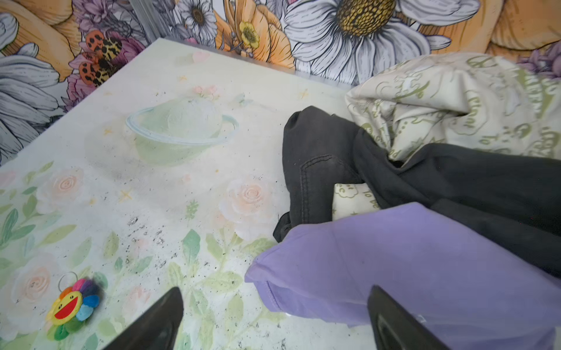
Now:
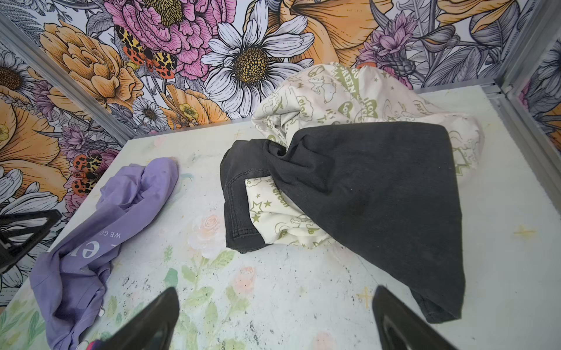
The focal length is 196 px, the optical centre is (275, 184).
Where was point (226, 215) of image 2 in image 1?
[293, 207]
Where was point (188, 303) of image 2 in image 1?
[208, 283]
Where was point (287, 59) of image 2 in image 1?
[418, 24]
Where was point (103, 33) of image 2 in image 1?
out of view
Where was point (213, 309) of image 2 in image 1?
[239, 305]
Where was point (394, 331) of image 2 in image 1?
on the gripper
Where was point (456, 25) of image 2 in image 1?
out of view
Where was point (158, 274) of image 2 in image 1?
[175, 230]
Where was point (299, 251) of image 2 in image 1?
hidden
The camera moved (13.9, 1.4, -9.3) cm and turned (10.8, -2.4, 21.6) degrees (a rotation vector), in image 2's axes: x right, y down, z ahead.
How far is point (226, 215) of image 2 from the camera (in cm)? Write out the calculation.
In image 1: (293, 207)
Lens distortion: small
Without the rotation = (293, 207) rotated by (-10.8, 2.4, -21.6) degrees = (317, 235)
Disparity in x = 317 − 226 = 91 px
Pixels from centre = 317 − 275 = 42 px
Depth = (focal length × move right − pixels from centre × move ahead) ÷ disparity = (196 × 13.9 − 42 × (-9.3)) ÷ 91 = (2724.4 − (-390.6)) ÷ 91 = 3115 ÷ 91 = 34.2 cm
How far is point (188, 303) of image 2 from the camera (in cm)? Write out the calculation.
In image 1: (208, 283)
Lens distortion: small, but non-square pixels can throw off triangulation
Depth ≈ 36.0 cm
